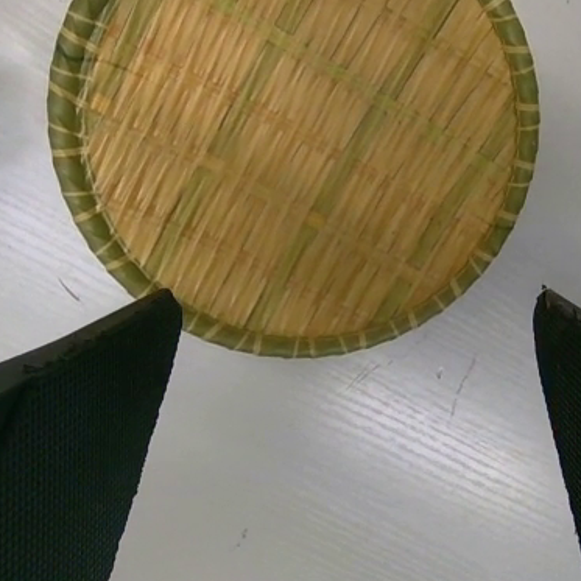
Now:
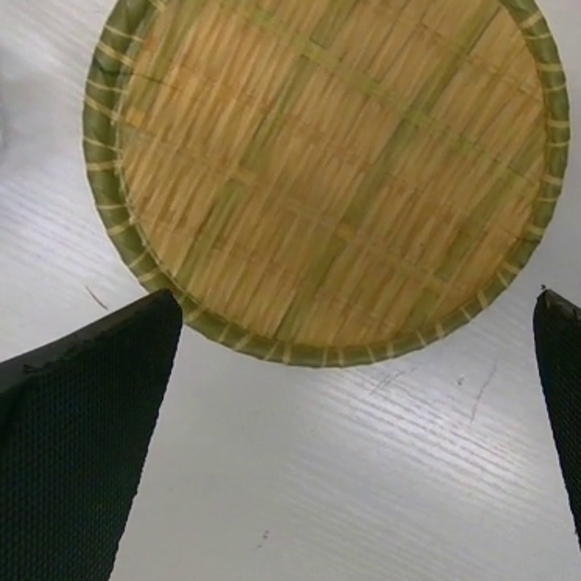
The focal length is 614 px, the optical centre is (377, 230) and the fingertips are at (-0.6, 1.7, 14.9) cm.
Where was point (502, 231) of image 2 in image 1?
[474, 218]
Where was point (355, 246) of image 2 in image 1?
[326, 235]
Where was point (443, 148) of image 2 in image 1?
[412, 134]
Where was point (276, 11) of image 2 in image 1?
out of view
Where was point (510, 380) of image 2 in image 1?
[490, 374]
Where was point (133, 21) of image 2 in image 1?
[95, 6]
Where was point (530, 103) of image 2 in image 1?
[498, 87]
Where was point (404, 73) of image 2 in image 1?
[370, 59]
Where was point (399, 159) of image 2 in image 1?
[368, 145]
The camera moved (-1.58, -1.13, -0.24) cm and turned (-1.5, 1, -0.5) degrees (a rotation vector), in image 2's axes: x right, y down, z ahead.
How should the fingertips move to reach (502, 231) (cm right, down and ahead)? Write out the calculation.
In image 1: (474, 218)
Lens distortion: small
Without the rotation = (474, 218) rotated by (1.5, -1, 0.5) degrees = (463, 203)
Disparity in x = 463 - 502 = -39 px
Pixels from centre = 463 - 377 = 86 px
Depth = (focal length * move right - pixels from centre * move ahead) / disparity = (614 * (-1.58) - 86 * (-0.24)) / (-39) = (-970.12 - (-20.64)) / (-39) = -949.48 / (-39) = 24.3 cm
Right of the camera = (x - centre x) * depth / focal length = (502 - 377) * 24.3 / 614 = 4.9 cm
Down from the camera = (y - centre y) * depth / focal length = (231 - 230) * 24.3 / 614 = 0.0 cm
From the fingertips = (right, down, depth) - fingertips = (4.9, 0.0, 24.3) - (-0.6, 1.7, 14.9) = (5.5, -1.7, 9.4) cm
Would closing now pinch that exact spot? no
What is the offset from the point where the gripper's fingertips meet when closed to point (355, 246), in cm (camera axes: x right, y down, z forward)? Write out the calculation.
In image 1: (326, 235)
Lens distortion: small
Without the rotation = (326, 235) rotated by (1.5, -1, 0.5) degrees = (315, 218)
Disparity in x = 315 - 355 = -40 px
Pixels from centre = 315 - 377 = -62 px
Depth = (focal length * move right - pixels from centre * move ahead) / disparity = (614 * (-1.58) - (-62) * (-0.24)) / (-40) = (-970.12 - 14.88) / (-40) = -985 / (-40) = 24.6 cm
Right of the camera = (x - centre x) * depth / focal length = (355 - 377) * 24.6 / 614 = -0.9 cm
Down from the camera = (y - centre y) * depth / focal length = (246 - 230) * 24.6 / 614 = 0.6 cm
From the fingertips = (right, down, depth) - fingertips = (-0.9, 0.6, 24.6) - (-0.6, 1.7, 14.9) = (-0.3, -1.1, 9.7) cm
Would closing now pinch that exact spot? no
